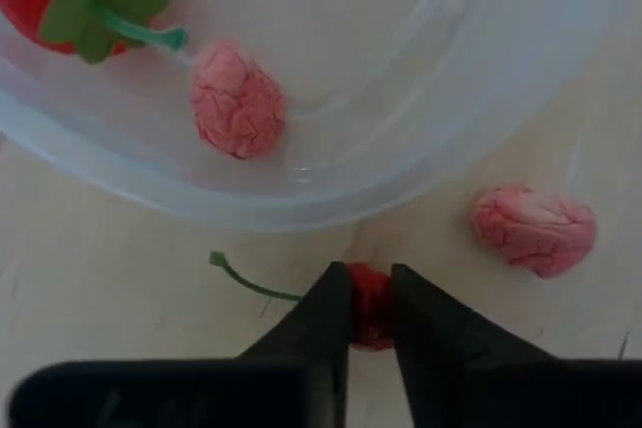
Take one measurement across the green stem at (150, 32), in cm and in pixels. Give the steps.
Physical size ≈ 2.3 cm
Endpoints: (104, 20), (185, 41)
Size in the image = √((185 - 104)² + (41 - 20)²) = 84 px
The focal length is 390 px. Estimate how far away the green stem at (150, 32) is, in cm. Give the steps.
Distance from the camera = focal length × physical size / size in the image = 390 × 2.3 / 84 = 10.7 cm
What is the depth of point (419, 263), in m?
0.115
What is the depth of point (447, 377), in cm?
6.4
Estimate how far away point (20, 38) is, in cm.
11.9
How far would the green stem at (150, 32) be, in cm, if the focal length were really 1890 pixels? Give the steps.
Distance from the camera = focal length × physical size / size in the image = 1890 × 2.3 / 84 = 51.8 cm
